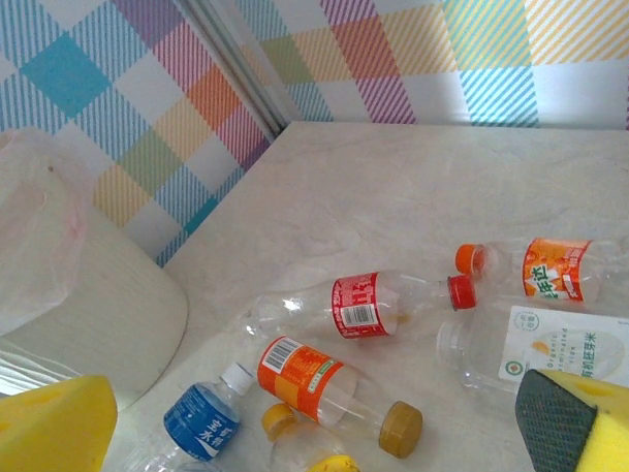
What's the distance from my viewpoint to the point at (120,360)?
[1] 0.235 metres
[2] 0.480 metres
2
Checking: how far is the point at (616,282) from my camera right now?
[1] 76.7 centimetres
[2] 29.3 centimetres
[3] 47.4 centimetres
2
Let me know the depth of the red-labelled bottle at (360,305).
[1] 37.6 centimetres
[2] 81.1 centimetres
1
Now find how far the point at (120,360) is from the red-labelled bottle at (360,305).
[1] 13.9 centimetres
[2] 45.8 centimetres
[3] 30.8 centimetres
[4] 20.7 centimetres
3
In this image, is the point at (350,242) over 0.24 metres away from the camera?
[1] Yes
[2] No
1
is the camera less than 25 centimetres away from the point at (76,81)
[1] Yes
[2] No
2
